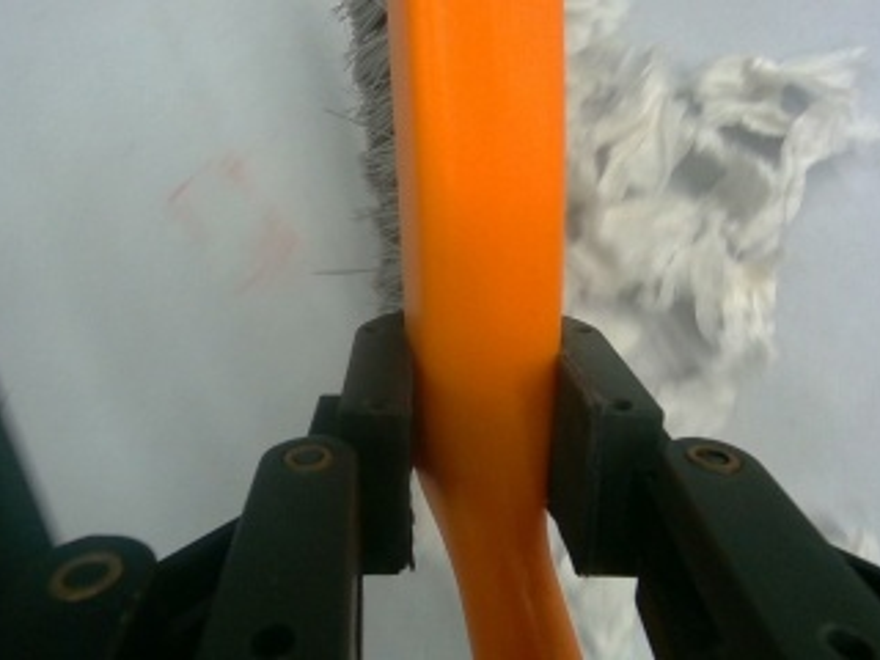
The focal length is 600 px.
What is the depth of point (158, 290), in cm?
20.2
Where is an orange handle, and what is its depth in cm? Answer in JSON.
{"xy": [479, 64], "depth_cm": 7.8}
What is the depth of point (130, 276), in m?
0.203
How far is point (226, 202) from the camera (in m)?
0.203
